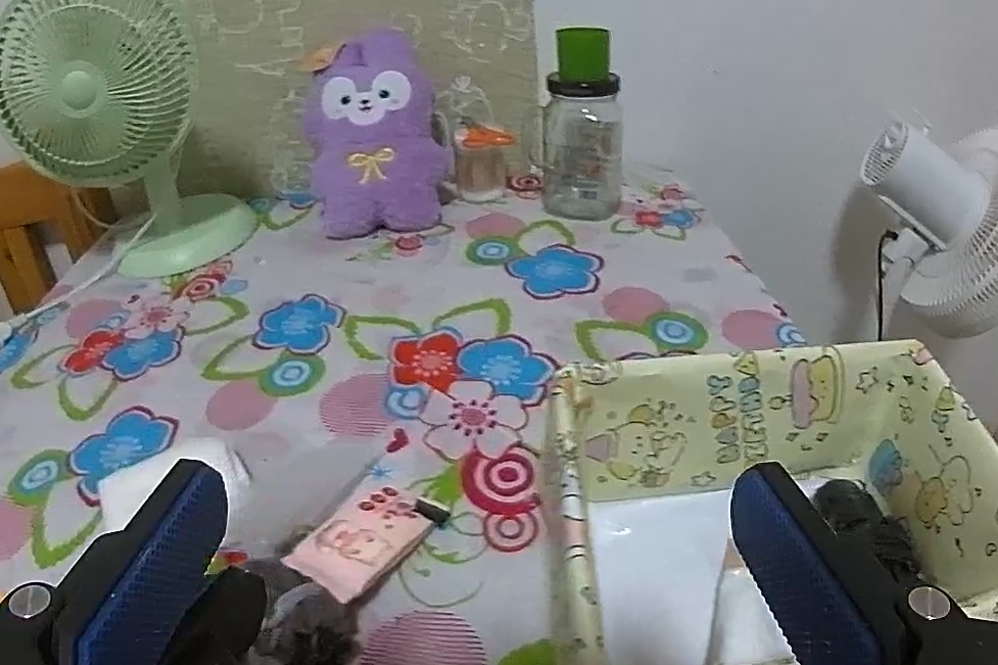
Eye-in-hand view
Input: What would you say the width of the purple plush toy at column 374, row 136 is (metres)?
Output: ~0.132 metres
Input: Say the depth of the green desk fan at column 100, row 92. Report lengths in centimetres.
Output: ~45.3 centimetres
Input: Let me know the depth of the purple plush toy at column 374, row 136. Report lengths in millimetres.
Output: ~604 millimetres
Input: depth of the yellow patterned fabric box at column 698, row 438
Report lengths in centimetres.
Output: ~28.7 centimetres
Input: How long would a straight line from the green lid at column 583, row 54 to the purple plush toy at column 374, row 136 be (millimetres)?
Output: ~218 millimetres
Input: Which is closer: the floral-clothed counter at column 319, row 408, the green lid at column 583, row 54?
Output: The floral-clothed counter
